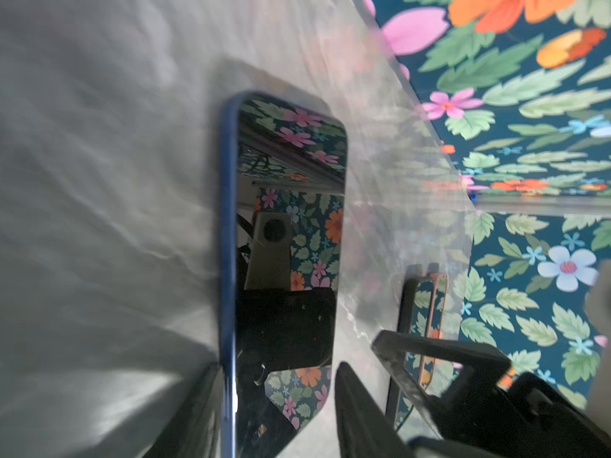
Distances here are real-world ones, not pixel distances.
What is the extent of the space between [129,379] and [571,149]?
1.751 feet

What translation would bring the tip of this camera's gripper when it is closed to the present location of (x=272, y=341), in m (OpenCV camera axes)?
(-0.003, -0.010, 0.007)

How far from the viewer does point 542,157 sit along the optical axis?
419 mm

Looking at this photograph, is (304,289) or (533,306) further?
(533,306)

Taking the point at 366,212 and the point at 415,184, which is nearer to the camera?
the point at 366,212

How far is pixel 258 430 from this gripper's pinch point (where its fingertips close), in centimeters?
2.6

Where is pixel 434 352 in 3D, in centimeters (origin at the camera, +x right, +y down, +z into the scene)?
(7.8, 7.1, 16.3)

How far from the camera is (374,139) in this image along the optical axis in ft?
0.593

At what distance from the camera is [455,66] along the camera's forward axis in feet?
0.804

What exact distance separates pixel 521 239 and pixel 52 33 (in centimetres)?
82.0

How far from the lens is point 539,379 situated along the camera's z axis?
0.527 ft

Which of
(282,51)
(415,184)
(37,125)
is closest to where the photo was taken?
(37,125)

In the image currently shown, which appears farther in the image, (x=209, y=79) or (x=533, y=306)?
(x=533, y=306)

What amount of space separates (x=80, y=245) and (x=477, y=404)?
0.207m

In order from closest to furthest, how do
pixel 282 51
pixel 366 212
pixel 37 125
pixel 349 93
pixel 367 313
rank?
pixel 37 125 < pixel 282 51 < pixel 349 93 < pixel 366 212 < pixel 367 313

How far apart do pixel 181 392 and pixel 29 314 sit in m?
0.050

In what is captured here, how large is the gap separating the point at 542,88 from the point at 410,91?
123 mm

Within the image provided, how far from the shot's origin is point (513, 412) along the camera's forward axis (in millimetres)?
146

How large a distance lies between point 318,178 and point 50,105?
8.4cm

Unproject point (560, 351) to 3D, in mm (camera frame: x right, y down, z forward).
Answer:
(539, 245, 600)

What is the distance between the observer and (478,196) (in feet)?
2.203

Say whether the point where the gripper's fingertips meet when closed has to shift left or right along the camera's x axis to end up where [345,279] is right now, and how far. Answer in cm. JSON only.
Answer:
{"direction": "right", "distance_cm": 3.5}

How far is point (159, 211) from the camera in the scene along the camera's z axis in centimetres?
7.1

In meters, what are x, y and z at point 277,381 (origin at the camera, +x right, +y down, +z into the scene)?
(-0.012, 0.059, 0.103)

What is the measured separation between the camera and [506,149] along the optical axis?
402mm

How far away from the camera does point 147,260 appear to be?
0.226ft

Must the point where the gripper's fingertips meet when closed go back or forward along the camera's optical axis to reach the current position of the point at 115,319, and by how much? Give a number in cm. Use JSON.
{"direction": "back", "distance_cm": 2.9}
